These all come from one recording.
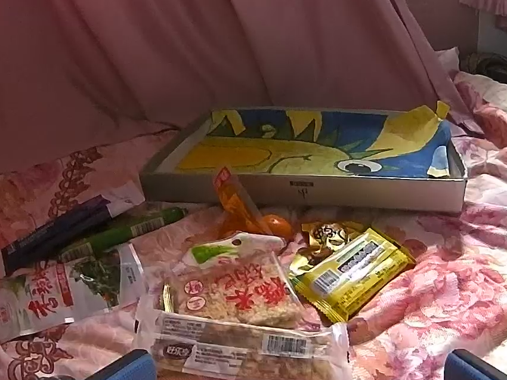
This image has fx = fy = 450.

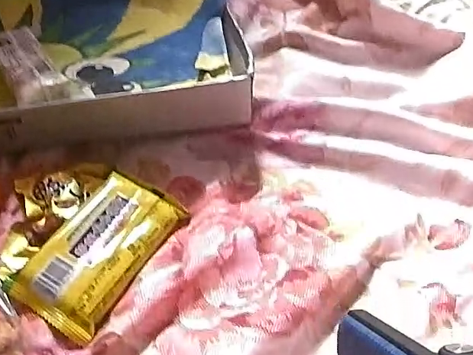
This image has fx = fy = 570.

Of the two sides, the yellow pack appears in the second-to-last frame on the right.
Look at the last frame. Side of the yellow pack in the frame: left.
